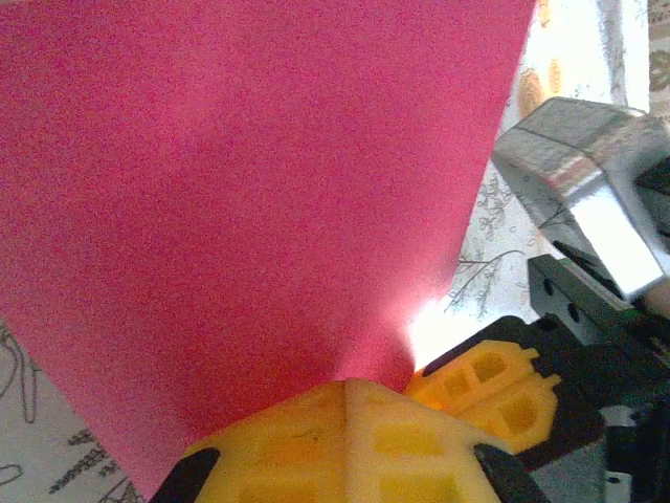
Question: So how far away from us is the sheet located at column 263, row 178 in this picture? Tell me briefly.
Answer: Depth: 77 mm.

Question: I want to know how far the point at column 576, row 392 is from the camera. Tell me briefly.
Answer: Approximately 106 mm.

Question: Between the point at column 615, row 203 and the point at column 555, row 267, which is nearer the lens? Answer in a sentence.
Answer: The point at column 615, row 203 is closer to the camera.

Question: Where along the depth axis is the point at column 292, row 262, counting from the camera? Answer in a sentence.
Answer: It's 84 mm away.

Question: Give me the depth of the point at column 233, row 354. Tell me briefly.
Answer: Around 79 mm.

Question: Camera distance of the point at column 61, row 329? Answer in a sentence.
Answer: It's roughly 63 mm from the lens.

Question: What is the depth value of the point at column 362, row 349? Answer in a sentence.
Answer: The point at column 362, row 349 sits about 105 mm away.

